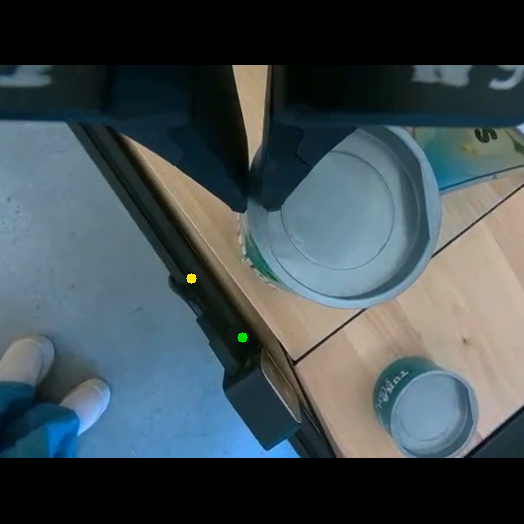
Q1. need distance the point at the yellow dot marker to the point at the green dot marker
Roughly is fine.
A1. Around 2 inches, point to point.

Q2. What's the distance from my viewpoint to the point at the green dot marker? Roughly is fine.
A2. Maybe 9 inches.

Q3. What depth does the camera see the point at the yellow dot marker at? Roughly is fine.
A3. It's roughly 10 inches from the lens.

